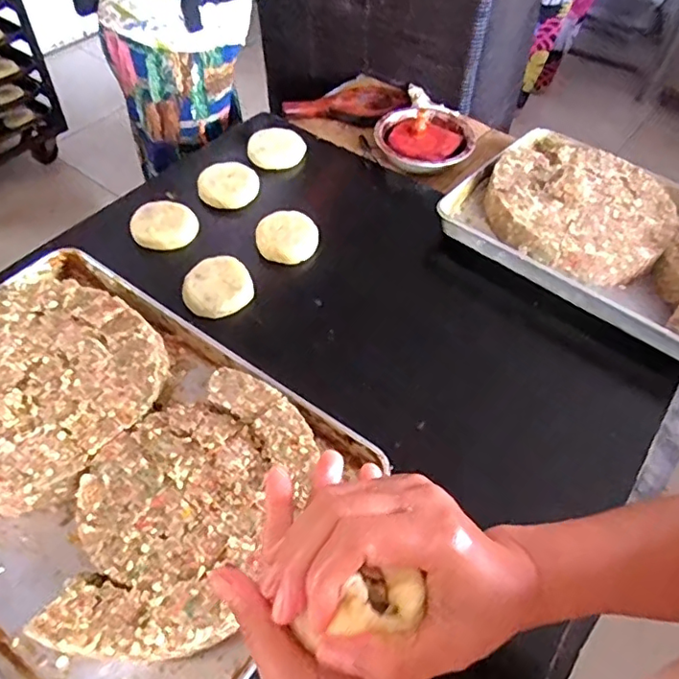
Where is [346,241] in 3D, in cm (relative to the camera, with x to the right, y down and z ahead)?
(1.2, -16.4, 94.1)

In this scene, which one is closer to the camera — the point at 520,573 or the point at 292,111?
the point at 520,573

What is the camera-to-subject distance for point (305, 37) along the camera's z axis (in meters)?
1.350

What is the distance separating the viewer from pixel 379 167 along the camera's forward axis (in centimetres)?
108.1

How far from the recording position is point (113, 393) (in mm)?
689

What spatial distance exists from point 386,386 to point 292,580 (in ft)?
1.739

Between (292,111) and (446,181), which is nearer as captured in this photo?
(446,181)

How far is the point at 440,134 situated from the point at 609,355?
1.716 ft

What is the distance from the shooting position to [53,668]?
1.830 ft

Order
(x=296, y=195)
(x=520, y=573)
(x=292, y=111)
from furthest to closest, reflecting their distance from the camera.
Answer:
(x=292, y=111)
(x=296, y=195)
(x=520, y=573)

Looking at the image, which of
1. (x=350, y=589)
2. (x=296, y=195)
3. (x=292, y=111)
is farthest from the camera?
(x=292, y=111)

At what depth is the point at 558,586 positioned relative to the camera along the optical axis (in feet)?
0.955

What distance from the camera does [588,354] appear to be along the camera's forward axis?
88.1cm

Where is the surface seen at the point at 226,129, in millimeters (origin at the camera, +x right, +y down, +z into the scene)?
(-255, -475, 1279)

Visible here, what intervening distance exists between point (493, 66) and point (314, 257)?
2.280 feet

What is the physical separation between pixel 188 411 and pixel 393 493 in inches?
17.96

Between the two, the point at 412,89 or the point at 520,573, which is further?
the point at 412,89

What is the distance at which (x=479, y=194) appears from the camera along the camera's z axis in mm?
997

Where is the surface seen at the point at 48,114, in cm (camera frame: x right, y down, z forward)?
(-107.1, -82.8, 207.6)

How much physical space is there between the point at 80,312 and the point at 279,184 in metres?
0.443

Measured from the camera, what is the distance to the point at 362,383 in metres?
0.768

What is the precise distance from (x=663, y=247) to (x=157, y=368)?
2.597ft

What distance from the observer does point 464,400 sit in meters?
0.897
